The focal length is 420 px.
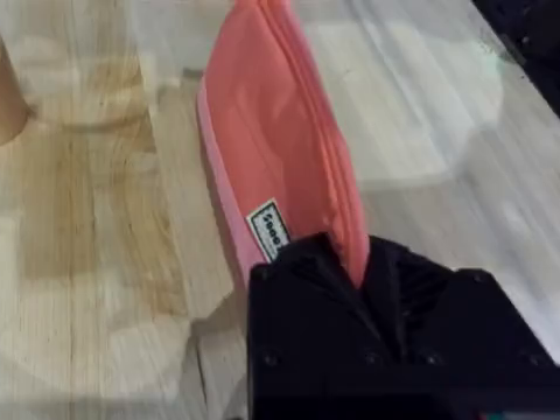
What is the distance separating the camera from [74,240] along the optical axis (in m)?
0.248

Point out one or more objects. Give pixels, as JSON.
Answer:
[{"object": "fabric", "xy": [278, 152]}]

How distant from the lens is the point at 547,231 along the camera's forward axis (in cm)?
35.4

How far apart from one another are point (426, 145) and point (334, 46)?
0.416ft

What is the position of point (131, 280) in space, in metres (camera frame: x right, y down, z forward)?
(-0.088, 0.042, 0.245)

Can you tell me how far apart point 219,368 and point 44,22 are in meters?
0.300

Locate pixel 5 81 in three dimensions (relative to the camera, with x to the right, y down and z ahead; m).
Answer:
(-0.165, -0.078, 0.242)

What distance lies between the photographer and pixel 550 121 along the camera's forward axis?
42.7cm

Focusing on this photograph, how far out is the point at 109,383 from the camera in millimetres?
215

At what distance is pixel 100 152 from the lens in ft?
0.928

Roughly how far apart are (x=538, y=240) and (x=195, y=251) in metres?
0.264

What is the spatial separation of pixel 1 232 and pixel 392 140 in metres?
0.293

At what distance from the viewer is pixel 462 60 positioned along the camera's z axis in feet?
1.452

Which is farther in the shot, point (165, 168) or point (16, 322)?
point (165, 168)

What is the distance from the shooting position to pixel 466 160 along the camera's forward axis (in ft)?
1.219

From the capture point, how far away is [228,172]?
23.7 centimetres

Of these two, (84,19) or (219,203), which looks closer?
(219,203)

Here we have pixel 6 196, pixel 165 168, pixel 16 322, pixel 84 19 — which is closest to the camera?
pixel 16 322
